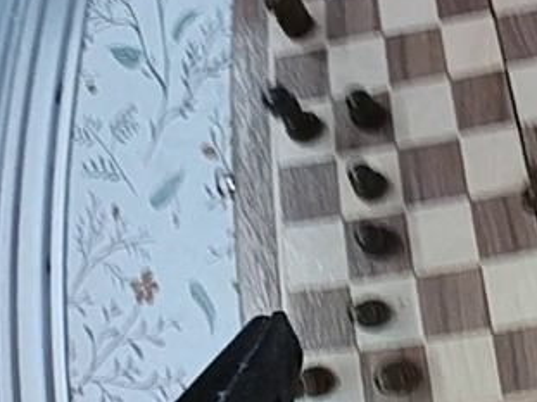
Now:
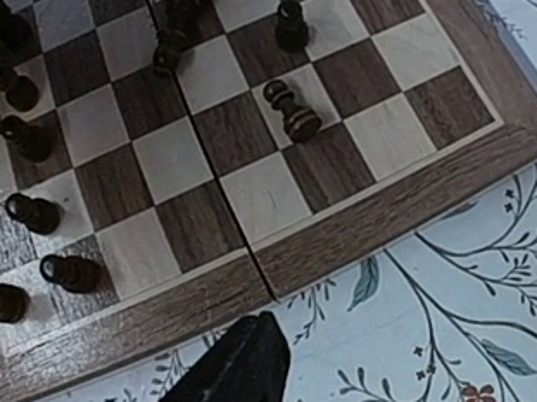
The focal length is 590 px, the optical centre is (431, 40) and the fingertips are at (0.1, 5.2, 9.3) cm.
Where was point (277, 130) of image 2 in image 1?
out of view
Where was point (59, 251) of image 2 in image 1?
[384, 351]
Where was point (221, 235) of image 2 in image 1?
out of view
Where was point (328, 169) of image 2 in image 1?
out of view
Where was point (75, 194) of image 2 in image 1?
[412, 302]
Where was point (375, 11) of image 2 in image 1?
out of view
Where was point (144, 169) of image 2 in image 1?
[489, 296]
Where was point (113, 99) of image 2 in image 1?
[468, 215]
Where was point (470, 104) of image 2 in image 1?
out of view
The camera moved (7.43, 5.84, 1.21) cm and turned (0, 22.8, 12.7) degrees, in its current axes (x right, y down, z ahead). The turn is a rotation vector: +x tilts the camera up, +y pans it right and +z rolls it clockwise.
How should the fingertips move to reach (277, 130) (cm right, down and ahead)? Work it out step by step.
In image 1: out of view, so can't triangulate
Estimated depth ≈ 24.0 cm
Right of the camera ≈ -6.5 cm
Down from the camera ≈ 3.8 cm
Offset = (right, down, depth) − fingertips = (-6.5, 3.8, 24.0) − (0.1, 5.2, 9.3) = (-6.6, -1.4, 14.7) cm
Would the fingertips close on that exact spot? no
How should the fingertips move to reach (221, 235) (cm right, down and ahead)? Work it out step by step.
In image 1: out of view, so can't triangulate
Estimated depth ≈ 21.6 cm
Right of the camera ≈ -8.3 cm
Down from the camera ≈ 7.8 cm
Offset = (right, down, depth) − fingertips = (-8.3, 7.8, 21.6) − (0.1, 5.2, 9.3) = (-8.4, 2.6, 12.3) cm
Would the fingertips close on that exact spot? no
